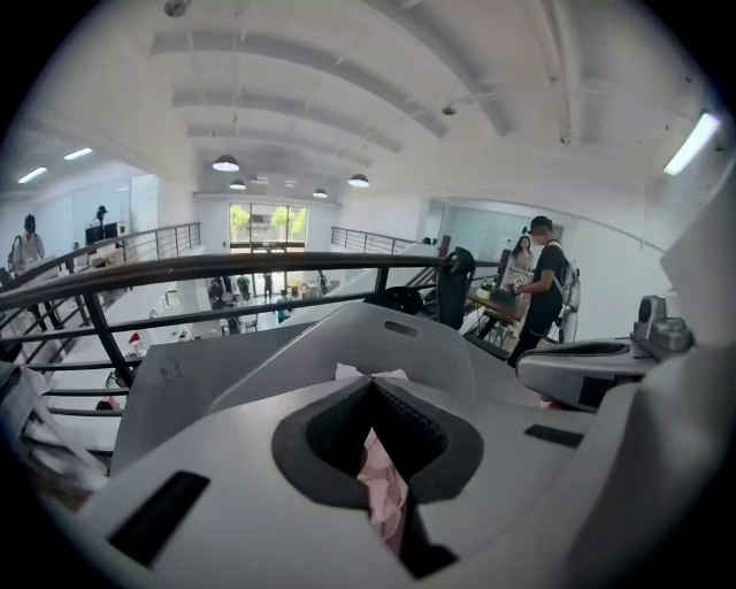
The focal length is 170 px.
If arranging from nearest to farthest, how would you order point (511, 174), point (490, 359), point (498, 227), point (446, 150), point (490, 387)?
point (490, 387)
point (490, 359)
point (511, 174)
point (446, 150)
point (498, 227)

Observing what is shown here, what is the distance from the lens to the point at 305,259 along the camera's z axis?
2.325ft

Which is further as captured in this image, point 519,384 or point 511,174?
point 511,174

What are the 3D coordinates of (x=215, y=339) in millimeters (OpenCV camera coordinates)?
(-580, 182, 508)

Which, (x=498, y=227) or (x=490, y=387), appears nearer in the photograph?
(x=490, y=387)

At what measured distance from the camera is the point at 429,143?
11.955 feet

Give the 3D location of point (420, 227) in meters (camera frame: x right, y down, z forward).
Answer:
(1.401, -1.822, 4.652)

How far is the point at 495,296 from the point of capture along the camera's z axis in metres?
1.527

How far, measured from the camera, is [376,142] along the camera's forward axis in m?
3.840

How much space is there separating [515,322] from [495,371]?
0.846 meters

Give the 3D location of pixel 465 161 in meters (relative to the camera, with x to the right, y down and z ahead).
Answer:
(2.175, -2.999, 3.157)

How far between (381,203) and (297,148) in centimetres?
313.1

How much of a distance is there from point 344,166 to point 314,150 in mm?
1394

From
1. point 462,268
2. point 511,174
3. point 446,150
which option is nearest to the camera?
point 462,268

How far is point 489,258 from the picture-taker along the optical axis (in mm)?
4626

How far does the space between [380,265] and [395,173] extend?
5101mm

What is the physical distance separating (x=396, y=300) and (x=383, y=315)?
0.524 metres

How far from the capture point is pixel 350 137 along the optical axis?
3721mm

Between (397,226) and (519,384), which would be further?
(397,226)

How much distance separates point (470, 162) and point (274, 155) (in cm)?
555.6

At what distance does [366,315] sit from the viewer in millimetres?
400

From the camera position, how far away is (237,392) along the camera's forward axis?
0.167m

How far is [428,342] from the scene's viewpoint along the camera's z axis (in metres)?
0.365
